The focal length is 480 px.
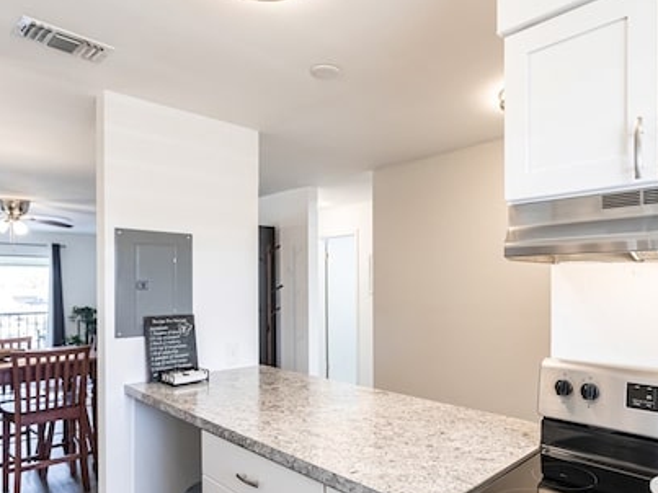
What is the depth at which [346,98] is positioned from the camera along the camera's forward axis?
2531 millimetres

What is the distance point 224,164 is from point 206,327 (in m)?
0.96

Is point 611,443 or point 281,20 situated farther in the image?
point 281,20

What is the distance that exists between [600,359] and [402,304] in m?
2.51

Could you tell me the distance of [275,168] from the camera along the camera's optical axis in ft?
13.6

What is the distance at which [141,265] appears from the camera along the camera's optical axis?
260 centimetres

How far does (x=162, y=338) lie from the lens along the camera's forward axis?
2601mm

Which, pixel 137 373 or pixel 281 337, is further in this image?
pixel 281 337

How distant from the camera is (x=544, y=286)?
9.21 feet

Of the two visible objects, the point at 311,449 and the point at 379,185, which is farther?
the point at 379,185

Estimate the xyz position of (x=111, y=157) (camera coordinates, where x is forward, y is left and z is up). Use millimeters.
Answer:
(2557, 1033, 419)

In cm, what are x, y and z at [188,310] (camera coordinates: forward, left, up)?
(277, 76, -37)

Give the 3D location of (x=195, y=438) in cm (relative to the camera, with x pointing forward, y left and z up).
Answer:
(273, 74, -108)

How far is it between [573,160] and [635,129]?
149mm

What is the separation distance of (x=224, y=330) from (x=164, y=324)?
38 cm

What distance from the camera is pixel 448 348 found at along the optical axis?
11.1ft

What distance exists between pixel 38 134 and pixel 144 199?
4.28 feet

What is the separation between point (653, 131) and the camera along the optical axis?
3.22 ft

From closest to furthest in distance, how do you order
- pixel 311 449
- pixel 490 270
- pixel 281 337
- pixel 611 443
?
pixel 611 443, pixel 311 449, pixel 490 270, pixel 281 337

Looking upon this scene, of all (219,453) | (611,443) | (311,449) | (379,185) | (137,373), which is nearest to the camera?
(611,443)

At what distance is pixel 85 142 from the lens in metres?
3.60

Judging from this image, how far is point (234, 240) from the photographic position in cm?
298

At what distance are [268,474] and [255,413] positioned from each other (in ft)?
1.26
